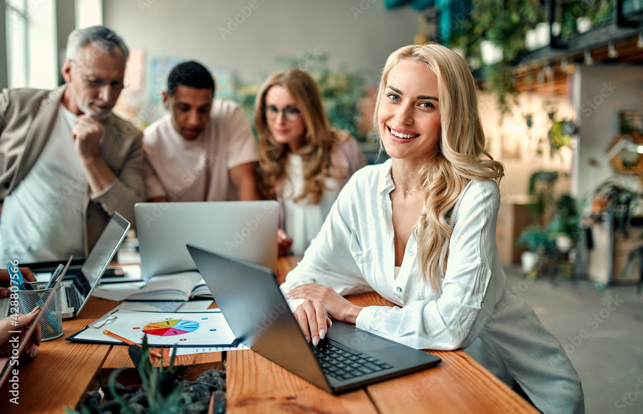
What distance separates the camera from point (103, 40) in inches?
71.9

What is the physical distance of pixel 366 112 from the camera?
6777 mm

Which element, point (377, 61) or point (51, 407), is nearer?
point (51, 407)

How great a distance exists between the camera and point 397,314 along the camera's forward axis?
1077 millimetres

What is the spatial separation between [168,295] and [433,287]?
0.74 m

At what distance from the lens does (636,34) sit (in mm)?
4039

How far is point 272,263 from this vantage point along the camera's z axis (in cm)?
172

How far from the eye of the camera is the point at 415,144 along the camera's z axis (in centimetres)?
131

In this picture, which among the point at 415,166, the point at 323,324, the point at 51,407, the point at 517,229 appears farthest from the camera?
the point at 517,229

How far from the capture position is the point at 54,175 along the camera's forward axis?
1909mm

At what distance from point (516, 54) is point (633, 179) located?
194 cm

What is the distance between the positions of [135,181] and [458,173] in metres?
1.36

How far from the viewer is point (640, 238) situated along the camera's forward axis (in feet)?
14.8

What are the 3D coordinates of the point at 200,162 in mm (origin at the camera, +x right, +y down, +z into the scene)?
(-578, -214, 2311)

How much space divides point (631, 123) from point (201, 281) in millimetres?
5842

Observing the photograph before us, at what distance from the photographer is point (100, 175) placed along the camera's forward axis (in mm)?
1841

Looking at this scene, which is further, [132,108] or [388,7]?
[388,7]

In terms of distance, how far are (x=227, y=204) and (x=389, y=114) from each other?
23.9 inches

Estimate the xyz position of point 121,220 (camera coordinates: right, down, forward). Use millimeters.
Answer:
(-535, 35, 1292)

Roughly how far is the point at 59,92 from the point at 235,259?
5.09 feet

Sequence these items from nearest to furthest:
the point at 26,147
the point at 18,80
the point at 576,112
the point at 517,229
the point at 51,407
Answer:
1. the point at 51,407
2. the point at 26,147
3. the point at 18,80
4. the point at 576,112
5. the point at 517,229

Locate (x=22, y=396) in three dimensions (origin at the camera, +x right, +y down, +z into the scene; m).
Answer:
(-0.50, 0.32, 0.81)

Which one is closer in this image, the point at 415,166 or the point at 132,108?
the point at 415,166
